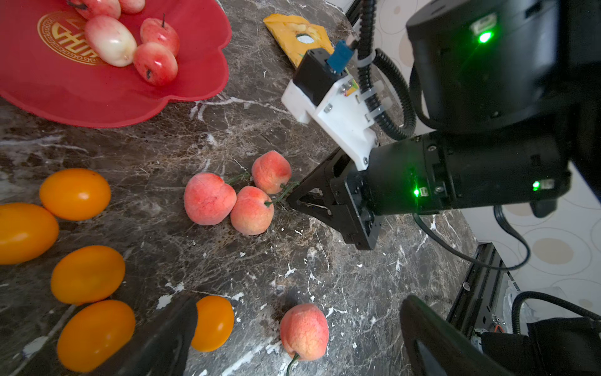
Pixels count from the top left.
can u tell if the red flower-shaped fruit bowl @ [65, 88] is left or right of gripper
Left, as far as I can tell.

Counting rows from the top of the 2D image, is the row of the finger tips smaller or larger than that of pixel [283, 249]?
The row number is larger for the finger tips.

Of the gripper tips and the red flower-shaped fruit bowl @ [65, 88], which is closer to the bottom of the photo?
The gripper tips are nearer the bottom of the photo than the red flower-shaped fruit bowl @ [65, 88].

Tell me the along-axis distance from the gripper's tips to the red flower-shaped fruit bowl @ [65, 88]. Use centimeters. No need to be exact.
13 centimetres in the pointing direction.

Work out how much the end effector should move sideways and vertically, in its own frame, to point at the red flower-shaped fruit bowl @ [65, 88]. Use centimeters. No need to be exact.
Aligning the claw with the red flower-shaped fruit bowl @ [65, 88] in the gripper's own frame takes 19 centimetres left and 8 centimetres up.

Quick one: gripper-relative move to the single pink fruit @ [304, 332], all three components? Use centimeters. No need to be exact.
Go 1 centimetre to the right, 8 centimetres down and 4 centimetres forward.

